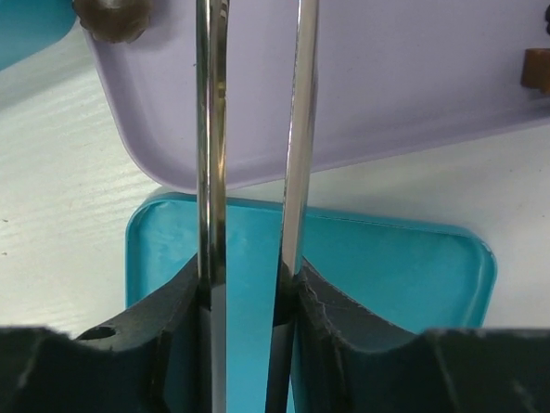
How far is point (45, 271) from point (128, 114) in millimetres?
106

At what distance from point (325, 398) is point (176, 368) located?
1.10 inches

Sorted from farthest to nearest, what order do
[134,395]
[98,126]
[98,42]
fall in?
[98,126], [98,42], [134,395]

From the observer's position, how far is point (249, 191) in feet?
0.65

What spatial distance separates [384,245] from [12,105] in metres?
0.19

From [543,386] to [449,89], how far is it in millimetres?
168

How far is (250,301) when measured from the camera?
22.0 cm

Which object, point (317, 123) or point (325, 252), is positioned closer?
point (317, 123)

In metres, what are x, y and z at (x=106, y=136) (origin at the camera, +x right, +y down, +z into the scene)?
(-0.081, -0.034, 0.189)

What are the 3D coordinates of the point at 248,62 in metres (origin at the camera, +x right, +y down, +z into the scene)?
(-0.012, -0.062, 0.174)

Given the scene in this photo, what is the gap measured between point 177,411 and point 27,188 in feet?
0.56

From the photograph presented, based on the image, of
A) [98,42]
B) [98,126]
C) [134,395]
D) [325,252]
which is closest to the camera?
[134,395]

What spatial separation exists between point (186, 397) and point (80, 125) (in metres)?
0.15

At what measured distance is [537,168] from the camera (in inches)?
7.59

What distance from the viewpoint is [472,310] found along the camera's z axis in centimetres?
21.9

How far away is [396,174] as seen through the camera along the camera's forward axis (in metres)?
0.19

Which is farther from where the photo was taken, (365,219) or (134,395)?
(365,219)

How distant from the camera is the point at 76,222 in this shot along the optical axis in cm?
20.5

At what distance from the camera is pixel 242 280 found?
0.704 ft

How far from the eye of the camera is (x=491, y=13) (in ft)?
0.55

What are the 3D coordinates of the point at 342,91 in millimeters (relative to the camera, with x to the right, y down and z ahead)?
(29, -50, 179)

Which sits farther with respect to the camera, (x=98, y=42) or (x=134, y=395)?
(x=98, y=42)

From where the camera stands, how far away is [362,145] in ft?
0.61
